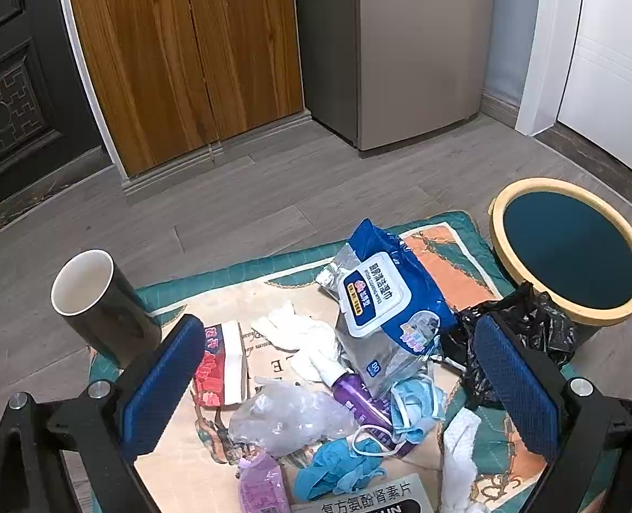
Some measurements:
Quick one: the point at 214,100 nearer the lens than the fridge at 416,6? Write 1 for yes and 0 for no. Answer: 0
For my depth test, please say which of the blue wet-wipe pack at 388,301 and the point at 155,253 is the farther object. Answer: The point at 155,253, it's more distant.
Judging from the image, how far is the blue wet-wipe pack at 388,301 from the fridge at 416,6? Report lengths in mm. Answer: Best guess: 811 mm.
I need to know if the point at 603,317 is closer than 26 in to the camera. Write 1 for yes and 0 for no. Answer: 1
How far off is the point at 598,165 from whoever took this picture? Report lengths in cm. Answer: About 87.6 cm.
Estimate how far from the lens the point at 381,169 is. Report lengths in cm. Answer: Maybe 91.4 cm.
